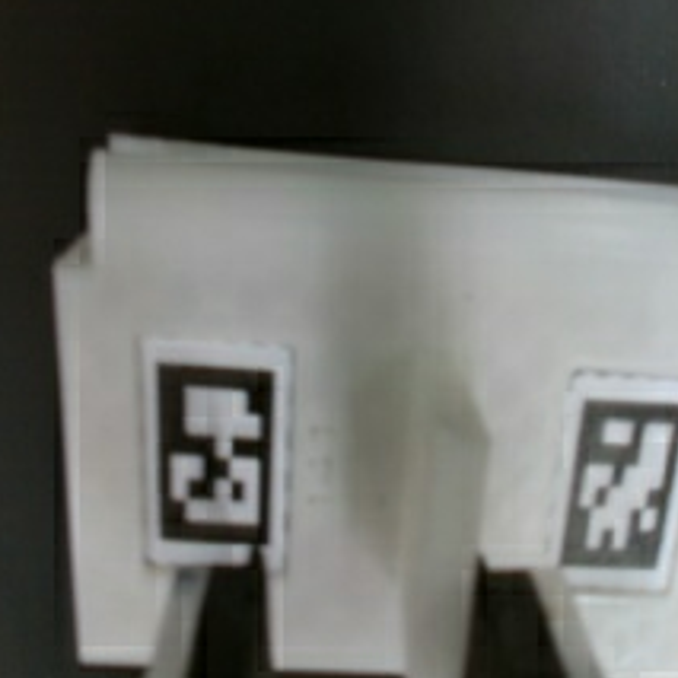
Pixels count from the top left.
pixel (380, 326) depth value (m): 0.085
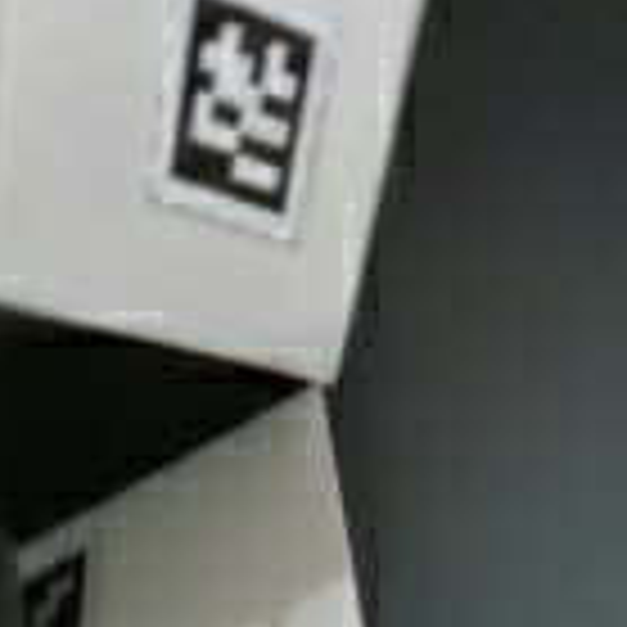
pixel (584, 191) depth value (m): 0.151
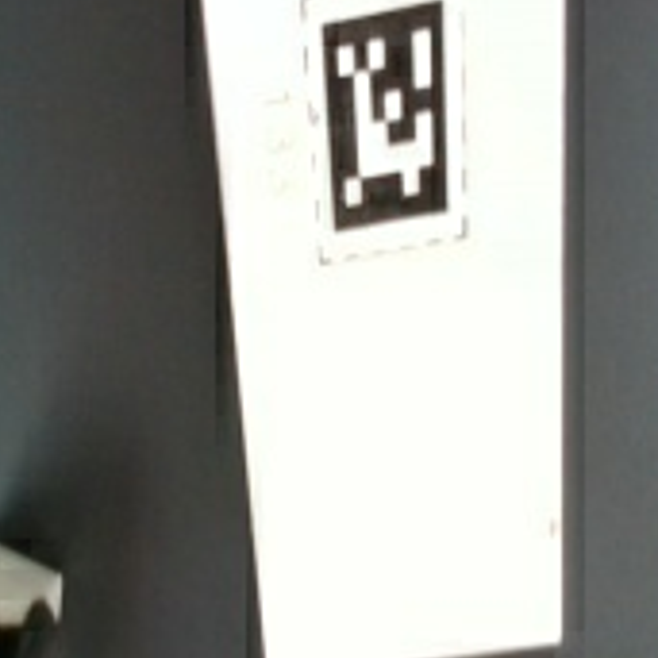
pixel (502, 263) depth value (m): 0.109
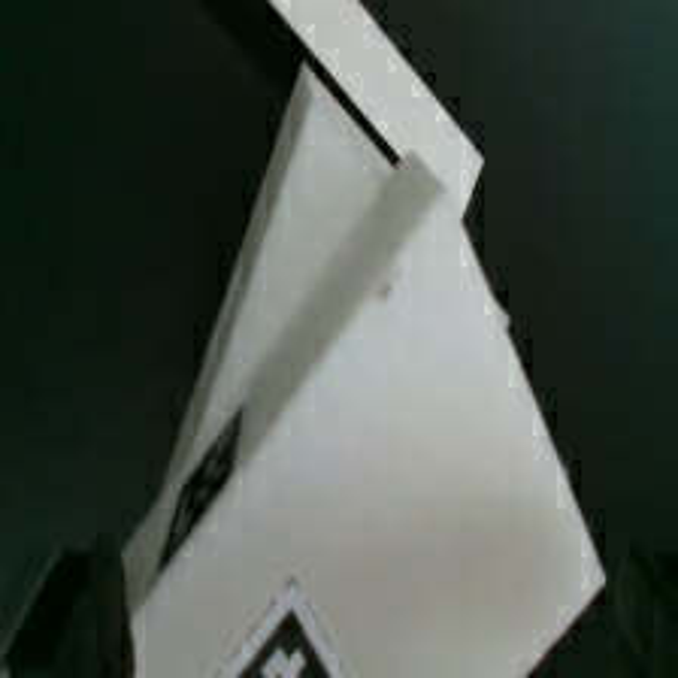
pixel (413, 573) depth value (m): 0.091
